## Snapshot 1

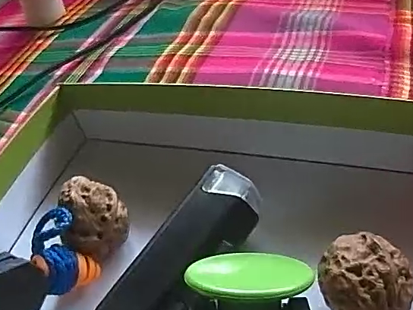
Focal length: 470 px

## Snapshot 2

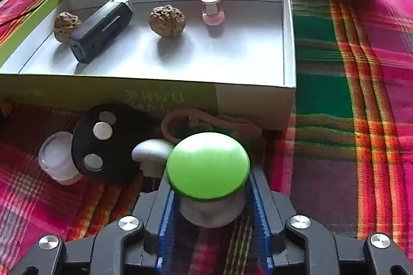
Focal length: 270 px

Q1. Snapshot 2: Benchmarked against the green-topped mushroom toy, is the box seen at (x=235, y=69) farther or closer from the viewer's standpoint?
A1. farther

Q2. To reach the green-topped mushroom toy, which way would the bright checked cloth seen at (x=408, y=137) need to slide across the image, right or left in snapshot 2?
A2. left

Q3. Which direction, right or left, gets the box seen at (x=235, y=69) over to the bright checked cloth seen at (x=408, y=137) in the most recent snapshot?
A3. right

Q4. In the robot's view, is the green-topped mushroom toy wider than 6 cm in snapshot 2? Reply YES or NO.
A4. NO

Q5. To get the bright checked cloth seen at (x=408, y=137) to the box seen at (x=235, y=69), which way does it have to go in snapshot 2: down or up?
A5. up

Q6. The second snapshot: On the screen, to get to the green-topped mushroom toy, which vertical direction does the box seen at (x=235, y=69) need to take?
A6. down

